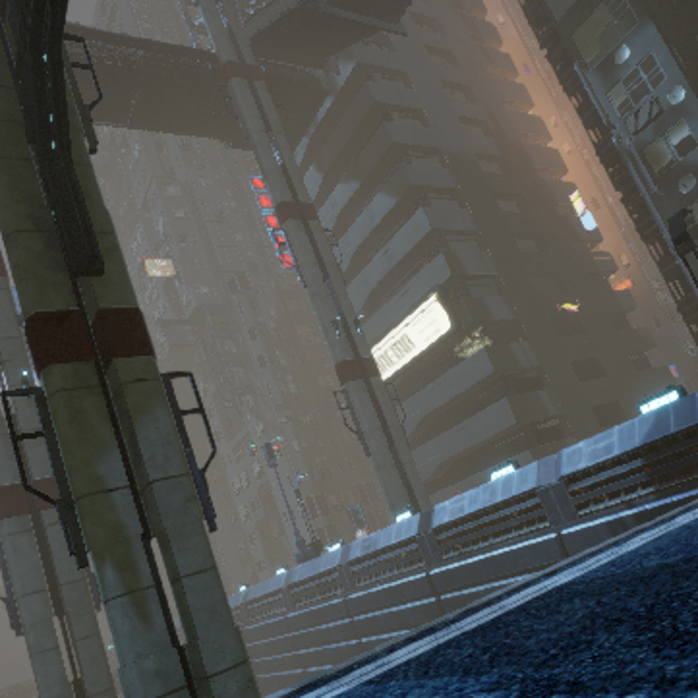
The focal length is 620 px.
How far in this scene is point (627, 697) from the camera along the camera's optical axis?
6.71 ft

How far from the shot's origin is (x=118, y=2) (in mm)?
76542

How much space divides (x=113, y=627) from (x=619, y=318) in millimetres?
41396

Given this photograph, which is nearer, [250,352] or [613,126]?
[613,126]

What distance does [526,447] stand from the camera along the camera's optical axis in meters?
33.9

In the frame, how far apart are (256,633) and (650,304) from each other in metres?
42.6

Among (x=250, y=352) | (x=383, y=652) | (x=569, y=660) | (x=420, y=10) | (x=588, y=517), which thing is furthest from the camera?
(x=250, y=352)

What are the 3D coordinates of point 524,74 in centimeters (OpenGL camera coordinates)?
(1627, 2510, -6404)

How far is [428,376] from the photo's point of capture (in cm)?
3942

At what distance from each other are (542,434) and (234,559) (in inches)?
1709

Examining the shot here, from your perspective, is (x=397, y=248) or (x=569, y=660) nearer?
(x=569, y=660)

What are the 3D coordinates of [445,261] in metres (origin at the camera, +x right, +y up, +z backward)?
(5.26, 4.54, -35.97)

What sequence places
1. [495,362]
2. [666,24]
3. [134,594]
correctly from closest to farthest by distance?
[134,594] < [666,24] < [495,362]

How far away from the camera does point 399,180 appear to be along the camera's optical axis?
126 feet

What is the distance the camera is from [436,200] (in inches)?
1540

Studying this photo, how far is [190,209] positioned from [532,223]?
3784 cm

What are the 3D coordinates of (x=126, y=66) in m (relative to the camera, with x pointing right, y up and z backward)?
(-11.82, 14.49, -34.57)

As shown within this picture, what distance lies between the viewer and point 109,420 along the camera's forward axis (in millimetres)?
11112

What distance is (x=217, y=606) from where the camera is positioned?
10.5 metres

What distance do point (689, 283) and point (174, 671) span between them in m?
23.3

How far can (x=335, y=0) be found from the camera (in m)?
32.7

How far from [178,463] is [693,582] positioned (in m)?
9.48

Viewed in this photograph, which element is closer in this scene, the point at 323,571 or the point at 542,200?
the point at 323,571
